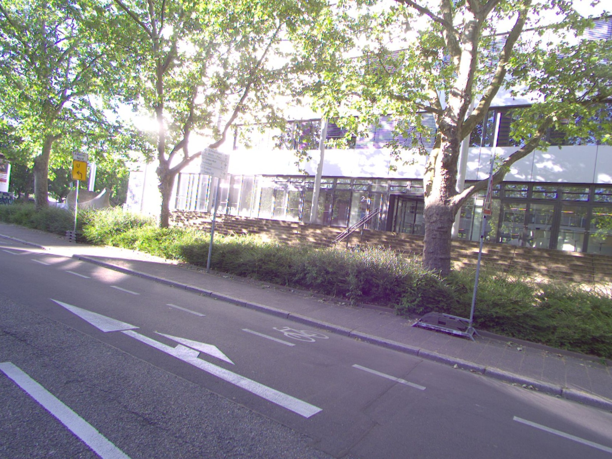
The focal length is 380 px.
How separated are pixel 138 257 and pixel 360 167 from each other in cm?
1453

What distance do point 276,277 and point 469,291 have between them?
4987mm

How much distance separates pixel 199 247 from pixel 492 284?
8732mm

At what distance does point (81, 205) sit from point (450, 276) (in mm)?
17091

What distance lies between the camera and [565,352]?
21.2 ft

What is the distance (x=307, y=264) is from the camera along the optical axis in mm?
9831

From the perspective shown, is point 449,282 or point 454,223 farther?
point 454,223

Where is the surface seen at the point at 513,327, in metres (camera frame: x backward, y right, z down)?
(-7.09, 4.01, 1.82)

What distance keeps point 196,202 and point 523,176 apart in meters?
24.3

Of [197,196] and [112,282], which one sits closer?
[112,282]

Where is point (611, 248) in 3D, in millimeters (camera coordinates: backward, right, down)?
(-19181, 16043, 935)

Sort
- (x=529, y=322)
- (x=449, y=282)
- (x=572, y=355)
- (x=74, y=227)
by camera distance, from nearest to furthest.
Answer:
1. (x=572, y=355)
2. (x=529, y=322)
3. (x=449, y=282)
4. (x=74, y=227)

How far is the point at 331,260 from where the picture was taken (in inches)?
388

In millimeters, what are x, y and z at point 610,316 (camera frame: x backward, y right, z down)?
(-7357, 6169, 1692)

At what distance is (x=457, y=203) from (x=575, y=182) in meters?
12.7

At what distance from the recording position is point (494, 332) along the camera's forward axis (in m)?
7.22

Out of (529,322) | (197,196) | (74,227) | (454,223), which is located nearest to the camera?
(529,322)

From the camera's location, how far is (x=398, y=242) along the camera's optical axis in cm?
1655

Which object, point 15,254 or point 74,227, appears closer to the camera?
point 15,254

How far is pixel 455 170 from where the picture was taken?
854 cm

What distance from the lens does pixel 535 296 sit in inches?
312

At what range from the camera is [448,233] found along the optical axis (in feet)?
27.9

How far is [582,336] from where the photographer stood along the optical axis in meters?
6.41
